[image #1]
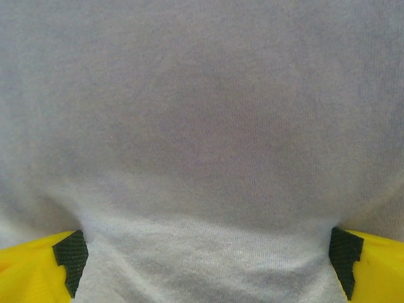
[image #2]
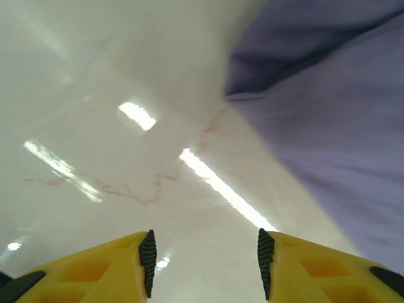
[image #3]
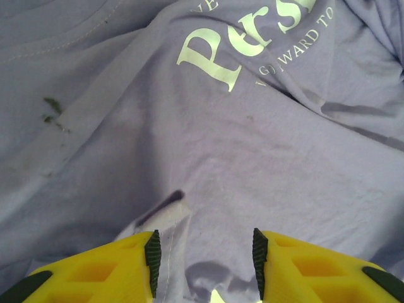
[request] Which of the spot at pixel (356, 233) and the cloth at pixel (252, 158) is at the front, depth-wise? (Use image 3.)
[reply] the cloth at pixel (252, 158)
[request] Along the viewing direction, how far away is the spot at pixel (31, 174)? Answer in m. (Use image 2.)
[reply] roughly 0.159 meters
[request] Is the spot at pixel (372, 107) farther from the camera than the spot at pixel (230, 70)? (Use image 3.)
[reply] yep
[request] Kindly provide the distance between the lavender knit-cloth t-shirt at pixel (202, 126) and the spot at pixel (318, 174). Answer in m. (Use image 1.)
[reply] roughly 0.045 meters
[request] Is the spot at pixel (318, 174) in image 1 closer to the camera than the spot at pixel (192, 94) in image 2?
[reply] yep
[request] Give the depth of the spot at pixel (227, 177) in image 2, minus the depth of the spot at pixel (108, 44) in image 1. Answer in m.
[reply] 0.057 meters
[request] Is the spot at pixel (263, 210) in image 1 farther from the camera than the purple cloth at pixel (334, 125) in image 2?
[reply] nope
